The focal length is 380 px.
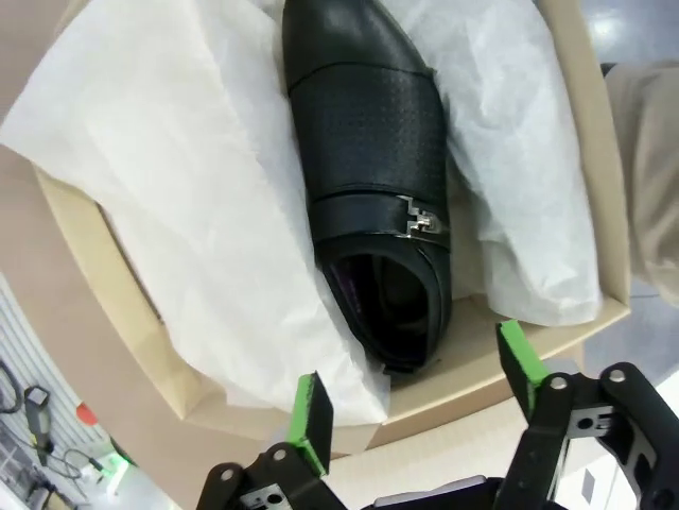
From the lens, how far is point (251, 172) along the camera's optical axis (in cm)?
18.9

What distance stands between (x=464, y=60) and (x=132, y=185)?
222 mm

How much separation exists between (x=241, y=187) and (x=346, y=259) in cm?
7.1

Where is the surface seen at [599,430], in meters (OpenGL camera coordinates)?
(0.080, -0.052, -0.092)

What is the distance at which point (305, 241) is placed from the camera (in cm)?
21.0

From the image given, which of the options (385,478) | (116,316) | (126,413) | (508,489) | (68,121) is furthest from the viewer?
(126,413)

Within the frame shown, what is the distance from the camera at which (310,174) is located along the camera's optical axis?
21.6 centimetres

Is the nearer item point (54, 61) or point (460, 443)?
point (54, 61)

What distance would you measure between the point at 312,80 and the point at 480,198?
0.129 meters

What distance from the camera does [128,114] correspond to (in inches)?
7.94

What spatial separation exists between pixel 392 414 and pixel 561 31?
0.284 m

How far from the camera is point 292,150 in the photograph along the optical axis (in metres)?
0.212

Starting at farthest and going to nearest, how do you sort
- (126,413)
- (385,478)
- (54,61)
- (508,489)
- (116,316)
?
1. (126,413)
2. (385,478)
3. (116,316)
4. (54,61)
5. (508,489)

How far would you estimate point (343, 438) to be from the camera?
254 millimetres

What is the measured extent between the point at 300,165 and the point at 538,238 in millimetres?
159

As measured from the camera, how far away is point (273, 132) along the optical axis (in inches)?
7.69

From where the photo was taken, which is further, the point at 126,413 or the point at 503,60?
the point at 126,413

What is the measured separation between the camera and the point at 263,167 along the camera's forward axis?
0.187 m

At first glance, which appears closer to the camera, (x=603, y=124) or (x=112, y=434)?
(x=603, y=124)

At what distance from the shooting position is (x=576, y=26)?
0.570ft

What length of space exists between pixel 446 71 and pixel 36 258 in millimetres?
427

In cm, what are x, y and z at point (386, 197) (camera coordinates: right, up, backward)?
(2.4, 3.5, -20.6)

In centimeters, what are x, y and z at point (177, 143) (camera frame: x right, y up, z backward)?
(-9.5, 6.8, -20.2)
